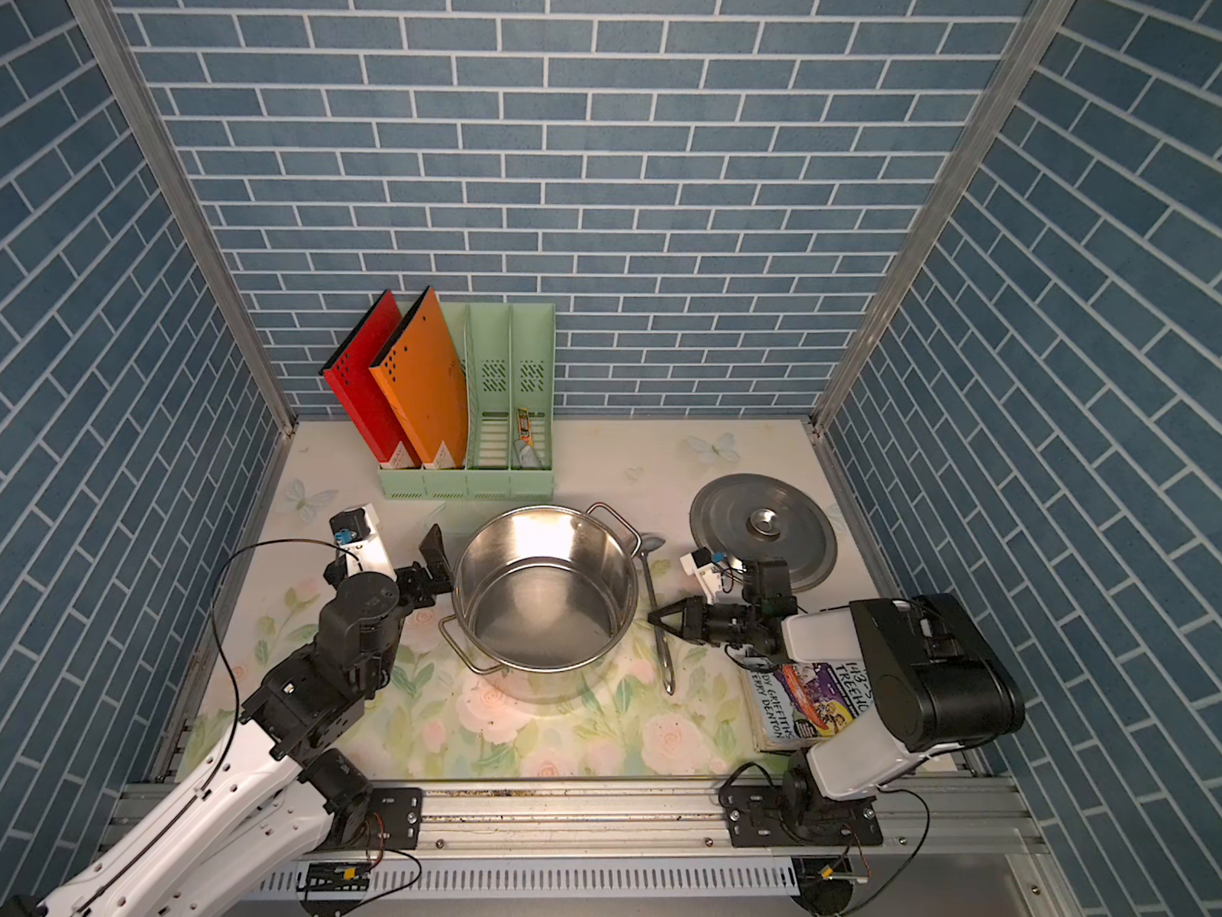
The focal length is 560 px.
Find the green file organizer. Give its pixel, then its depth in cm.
(510, 354), 112.5 cm
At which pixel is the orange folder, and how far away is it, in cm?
(421, 373), 90.9 cm
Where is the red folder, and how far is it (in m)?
(349, 368), 0.906 m
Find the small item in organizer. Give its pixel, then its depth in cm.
(528, 455), 114.7 cm
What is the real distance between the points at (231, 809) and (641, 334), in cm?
95.5
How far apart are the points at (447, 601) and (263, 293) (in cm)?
67.2
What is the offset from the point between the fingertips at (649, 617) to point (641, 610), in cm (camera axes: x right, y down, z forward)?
-0.7, -0.2, 2.9
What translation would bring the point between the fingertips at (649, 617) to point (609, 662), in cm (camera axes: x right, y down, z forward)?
-7.4, 5.4, -5.9
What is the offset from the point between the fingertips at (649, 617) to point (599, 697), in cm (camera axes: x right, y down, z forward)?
-8.9, 10.5, -6.1
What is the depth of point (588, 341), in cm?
111.2
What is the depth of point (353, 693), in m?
0.528
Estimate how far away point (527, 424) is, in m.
1.203
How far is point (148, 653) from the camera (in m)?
0.814
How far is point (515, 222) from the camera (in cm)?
93.0
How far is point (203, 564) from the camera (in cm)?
96.3
